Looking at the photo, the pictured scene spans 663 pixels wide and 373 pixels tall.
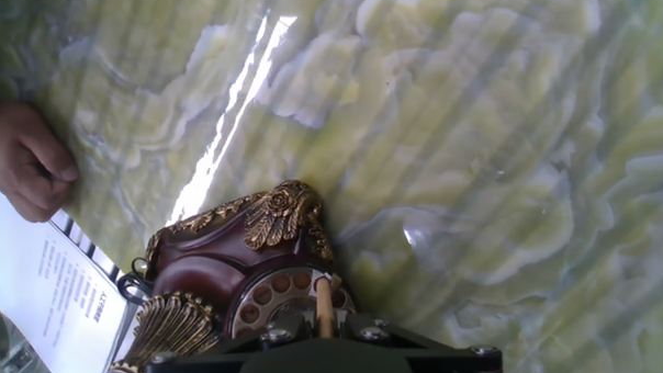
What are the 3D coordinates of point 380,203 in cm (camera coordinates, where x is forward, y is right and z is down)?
(36.5, 3.6, 1.3)

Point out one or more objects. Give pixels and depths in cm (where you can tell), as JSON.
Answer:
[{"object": "dial", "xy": [283, 296], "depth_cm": 32.5}, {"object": "thin tan stick", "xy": [324, 306]}]

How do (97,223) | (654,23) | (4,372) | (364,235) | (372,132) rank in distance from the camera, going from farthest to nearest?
1. (4,372)
2. (97,223)
3. (364,235)
4. (372,132)
5. (654,23)

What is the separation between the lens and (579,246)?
0.306 metres

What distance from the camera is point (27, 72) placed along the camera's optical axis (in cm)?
52.7

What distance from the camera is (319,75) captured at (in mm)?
362

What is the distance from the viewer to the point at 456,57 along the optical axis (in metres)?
0.313

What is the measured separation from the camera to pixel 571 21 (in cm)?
27.7

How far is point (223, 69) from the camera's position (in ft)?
1.324

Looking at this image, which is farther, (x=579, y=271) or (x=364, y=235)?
(x=364, y=235)

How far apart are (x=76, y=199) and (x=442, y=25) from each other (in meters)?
0.431

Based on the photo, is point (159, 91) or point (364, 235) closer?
point (364, 235)

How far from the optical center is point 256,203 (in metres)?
0.371

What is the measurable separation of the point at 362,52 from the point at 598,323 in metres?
0.233

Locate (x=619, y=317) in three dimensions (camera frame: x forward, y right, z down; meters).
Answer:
(0.305, 0.177, 0.081)

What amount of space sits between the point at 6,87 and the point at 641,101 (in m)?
0.601

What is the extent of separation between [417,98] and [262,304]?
17.0 centimetres

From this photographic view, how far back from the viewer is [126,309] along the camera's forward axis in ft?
1.794
